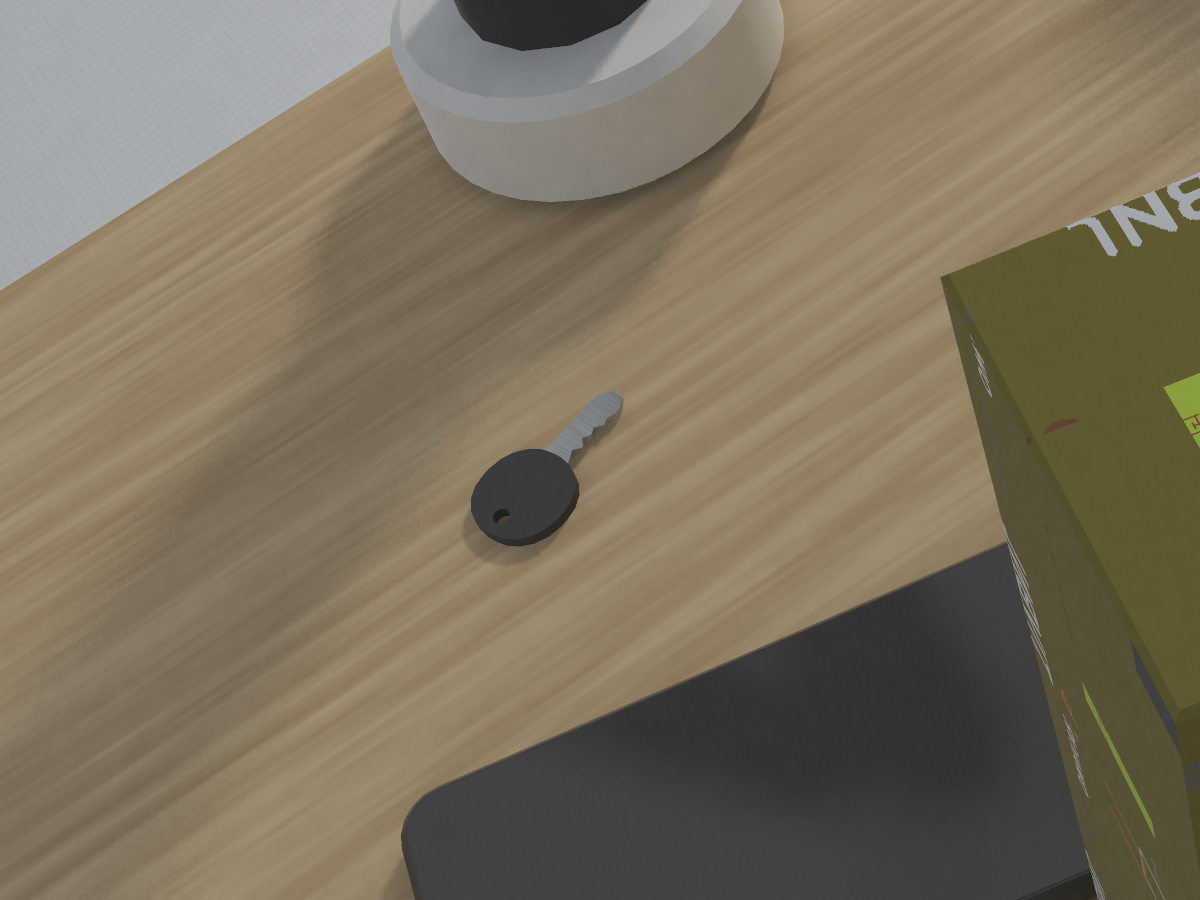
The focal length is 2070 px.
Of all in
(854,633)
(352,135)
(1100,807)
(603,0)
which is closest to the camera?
(1100,807)

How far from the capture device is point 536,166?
491 mm

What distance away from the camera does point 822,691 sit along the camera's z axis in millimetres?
391

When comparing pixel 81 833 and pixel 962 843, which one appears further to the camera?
pixel 81 833

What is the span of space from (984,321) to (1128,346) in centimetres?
1.6

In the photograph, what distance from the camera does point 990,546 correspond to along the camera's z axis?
41.0cm

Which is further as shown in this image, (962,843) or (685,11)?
(685,11)

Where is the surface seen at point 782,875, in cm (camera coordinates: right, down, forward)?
(3.3, 7.6, 37.1)

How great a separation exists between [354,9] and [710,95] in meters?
1.60

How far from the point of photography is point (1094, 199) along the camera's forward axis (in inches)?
17.93

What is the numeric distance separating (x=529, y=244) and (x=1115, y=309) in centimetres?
29.5

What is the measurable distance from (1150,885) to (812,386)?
0.20m

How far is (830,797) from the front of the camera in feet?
1.24

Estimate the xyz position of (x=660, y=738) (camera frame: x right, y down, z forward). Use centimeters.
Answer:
(1.2, 5.5, 39.6)

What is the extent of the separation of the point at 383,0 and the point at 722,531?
5.490 ft

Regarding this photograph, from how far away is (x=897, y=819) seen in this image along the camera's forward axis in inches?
14.61

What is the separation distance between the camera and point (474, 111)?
19.07 inches

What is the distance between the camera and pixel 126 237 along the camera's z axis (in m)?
0.55

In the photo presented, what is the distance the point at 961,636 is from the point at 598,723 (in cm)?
7.2

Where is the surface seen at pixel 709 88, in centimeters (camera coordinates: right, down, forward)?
(2.6, -8.5, 48.4)

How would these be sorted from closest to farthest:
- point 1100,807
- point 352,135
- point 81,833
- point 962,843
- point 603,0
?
point 1100,807 < point 962,843 < point 81,833 < point 603,0 < point 352,135

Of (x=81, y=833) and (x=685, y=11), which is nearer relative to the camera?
(x=81, y=833)

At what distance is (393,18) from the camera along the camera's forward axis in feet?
1.69
